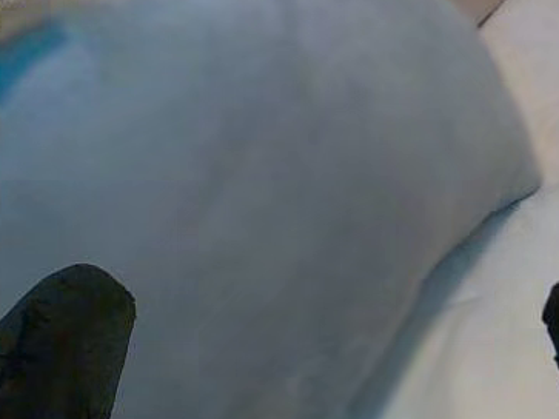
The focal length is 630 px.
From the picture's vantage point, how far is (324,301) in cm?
24.9

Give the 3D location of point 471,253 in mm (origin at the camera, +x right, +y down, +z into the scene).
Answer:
(116, 27, 373)

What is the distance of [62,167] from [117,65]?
0.147 ft

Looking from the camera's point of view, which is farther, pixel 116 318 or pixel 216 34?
pixel 216 34

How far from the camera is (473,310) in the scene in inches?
13.20

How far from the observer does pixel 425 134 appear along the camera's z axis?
303 millimetres

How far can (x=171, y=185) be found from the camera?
223 millimetres

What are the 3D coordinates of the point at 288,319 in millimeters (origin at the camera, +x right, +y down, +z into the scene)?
(4, 42, 237)

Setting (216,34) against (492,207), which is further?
(492,207)

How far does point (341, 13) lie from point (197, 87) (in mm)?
89

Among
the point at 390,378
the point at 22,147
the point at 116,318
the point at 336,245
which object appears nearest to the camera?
the point at 116,318

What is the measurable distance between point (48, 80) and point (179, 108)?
0.150 ft

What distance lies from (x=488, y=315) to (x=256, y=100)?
0.175m

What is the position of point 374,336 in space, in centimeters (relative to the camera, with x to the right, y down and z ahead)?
(4.2, 5.7, 27.4)

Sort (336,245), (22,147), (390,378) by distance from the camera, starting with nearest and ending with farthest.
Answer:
(22,147), (336,245), (390,378)

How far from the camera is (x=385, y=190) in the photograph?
0.915 ft

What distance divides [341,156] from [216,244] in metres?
0.071

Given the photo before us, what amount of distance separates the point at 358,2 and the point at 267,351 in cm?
17.0

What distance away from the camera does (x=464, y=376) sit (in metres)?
0.302

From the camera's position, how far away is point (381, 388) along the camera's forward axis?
308mm

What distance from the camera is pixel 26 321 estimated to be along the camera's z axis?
0.077m

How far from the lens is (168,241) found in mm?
217

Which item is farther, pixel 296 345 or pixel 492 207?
pixel 492 207
